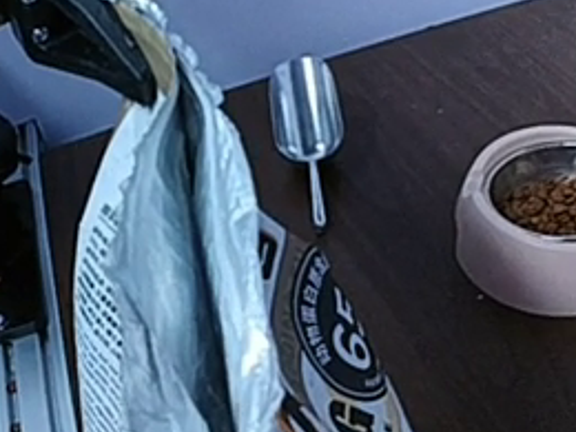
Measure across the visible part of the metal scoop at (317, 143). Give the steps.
Physical span ≈ 5.2 cm
Edges: (280, 148), (341, 140)
Span in the image = √((341 - 280)² + (148 - 140)²) = 62 px
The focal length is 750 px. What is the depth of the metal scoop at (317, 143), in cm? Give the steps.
Depth = focal length × physical span / span in the image = 750 × 5.2 / 62 = 62.9 cm
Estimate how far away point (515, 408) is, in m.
0.426
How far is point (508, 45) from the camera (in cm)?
74.9
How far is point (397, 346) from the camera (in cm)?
48.5
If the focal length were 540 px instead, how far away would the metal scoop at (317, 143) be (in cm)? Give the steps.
Depth = focal length × physical span / span in the image = 540 × 5.2 / 62 = 45.3 cm
